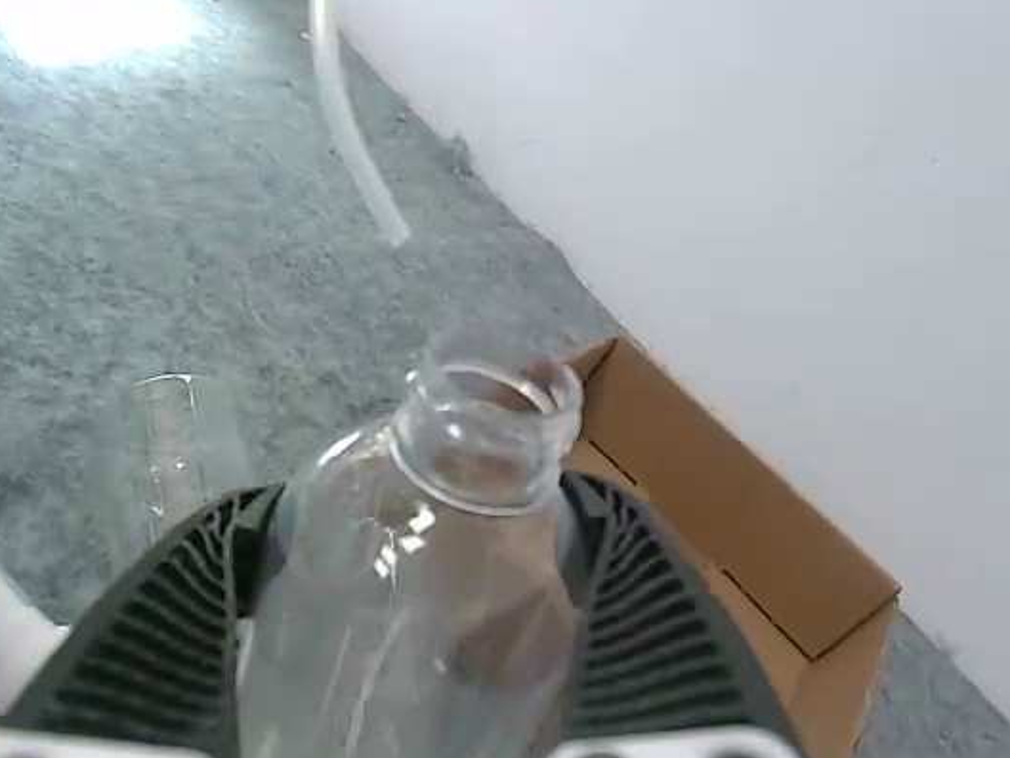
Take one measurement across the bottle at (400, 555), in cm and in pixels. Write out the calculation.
Actual span ~ 4.2 cm
Edge pixels: (268, 555), (583, 555)
Span in the image = 583 - 268 = 315 px
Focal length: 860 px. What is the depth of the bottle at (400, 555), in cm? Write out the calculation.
Distance = focal length * actual span / span in the image = 860 * 4.2 / 315 = 11.5 cm
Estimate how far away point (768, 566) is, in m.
0.42
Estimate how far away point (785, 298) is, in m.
0.52
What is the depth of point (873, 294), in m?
0.48
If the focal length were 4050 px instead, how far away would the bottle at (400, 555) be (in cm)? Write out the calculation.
Distance = focal length * actual span / span in the image = 4050 * 4.2 / 315 = 54.0 cm
